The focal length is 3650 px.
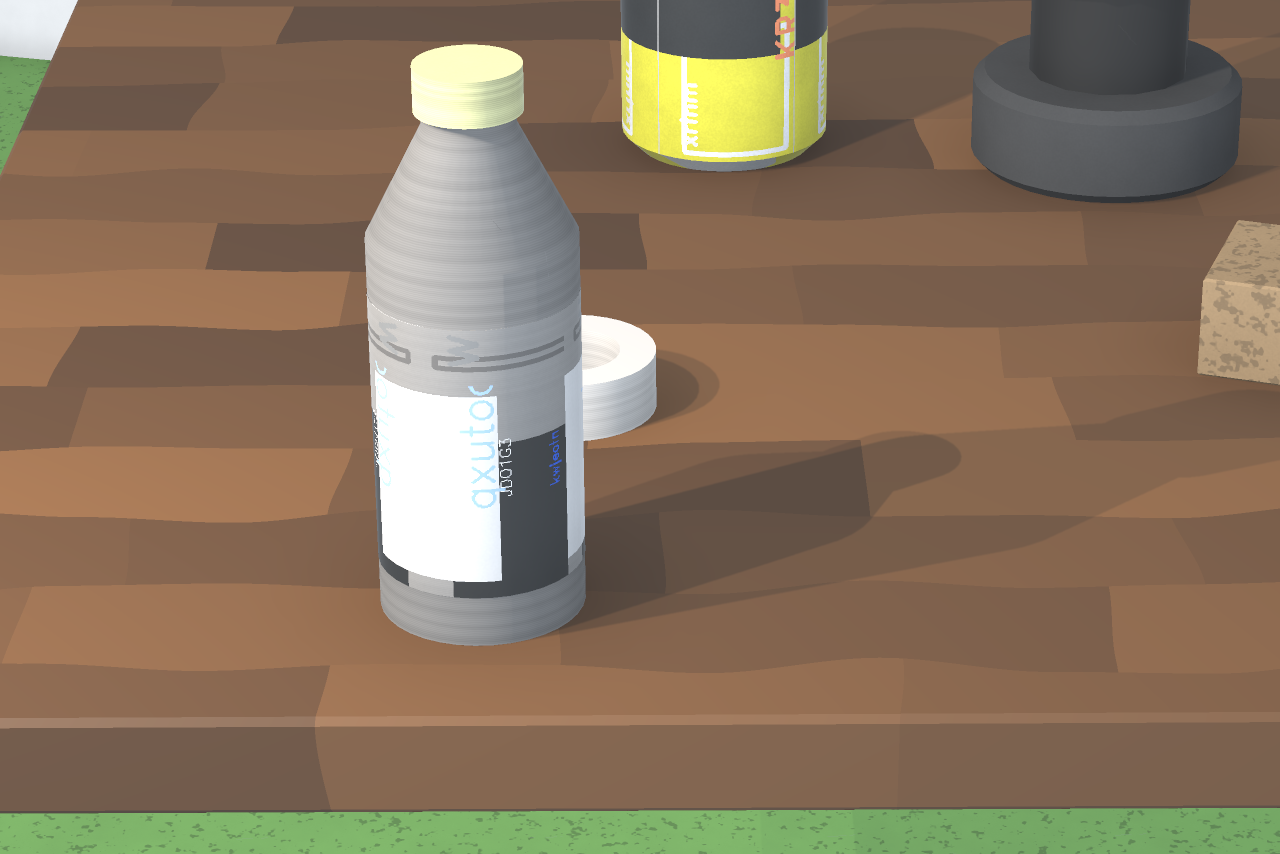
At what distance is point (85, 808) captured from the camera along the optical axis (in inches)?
39.08

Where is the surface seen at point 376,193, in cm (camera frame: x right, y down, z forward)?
(-9.5, -8.5, 132.2)

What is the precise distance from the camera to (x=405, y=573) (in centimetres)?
101.6

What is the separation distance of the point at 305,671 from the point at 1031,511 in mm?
229

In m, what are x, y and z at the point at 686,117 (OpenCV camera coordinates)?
(0.017, -0.112, 1.326)

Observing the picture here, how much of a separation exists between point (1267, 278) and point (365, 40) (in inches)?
17.83

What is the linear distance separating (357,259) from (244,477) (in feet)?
0.563

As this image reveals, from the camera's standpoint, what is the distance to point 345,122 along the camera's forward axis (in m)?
1.388

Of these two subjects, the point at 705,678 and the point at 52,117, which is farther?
the point at 52,117

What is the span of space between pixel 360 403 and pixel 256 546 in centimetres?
10.1

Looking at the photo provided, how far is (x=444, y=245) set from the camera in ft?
3.180

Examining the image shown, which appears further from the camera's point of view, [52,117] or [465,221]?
[52,117]

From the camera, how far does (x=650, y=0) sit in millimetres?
1316

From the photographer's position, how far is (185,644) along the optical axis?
3.343ft

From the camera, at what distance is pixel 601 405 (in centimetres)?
113.1

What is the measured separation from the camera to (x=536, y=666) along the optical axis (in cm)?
100.6

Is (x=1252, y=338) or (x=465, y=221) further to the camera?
(x=1252, y=338)

